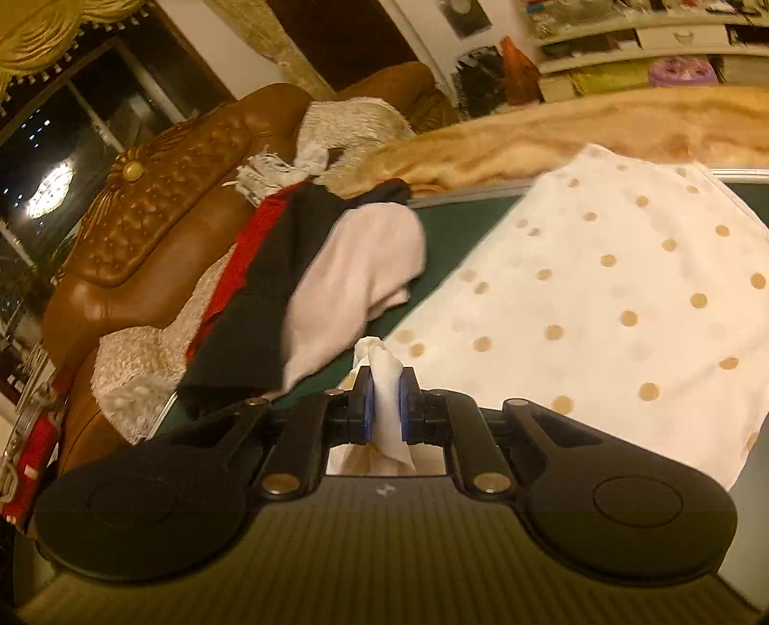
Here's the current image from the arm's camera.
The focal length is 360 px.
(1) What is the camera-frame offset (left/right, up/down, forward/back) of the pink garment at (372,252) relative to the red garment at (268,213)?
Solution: 13.0 cm right, 6.0 cm down, 6.5 cm back
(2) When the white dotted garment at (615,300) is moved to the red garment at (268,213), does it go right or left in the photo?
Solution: left
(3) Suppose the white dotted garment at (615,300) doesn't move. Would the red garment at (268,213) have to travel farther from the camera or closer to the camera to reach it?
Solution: closer
